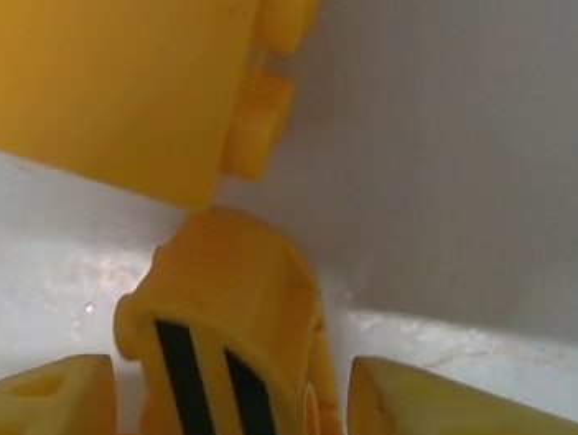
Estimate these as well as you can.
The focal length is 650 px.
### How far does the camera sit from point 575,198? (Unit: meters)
About 0.100 meters.

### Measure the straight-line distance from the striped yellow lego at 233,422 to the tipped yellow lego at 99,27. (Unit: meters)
About 0.051 meters.

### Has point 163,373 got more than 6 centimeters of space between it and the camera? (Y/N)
Y.

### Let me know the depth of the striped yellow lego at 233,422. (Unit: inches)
About 3.3 inches.

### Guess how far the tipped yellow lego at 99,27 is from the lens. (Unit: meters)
About 0.066 meters.

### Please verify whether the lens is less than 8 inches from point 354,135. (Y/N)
Y.

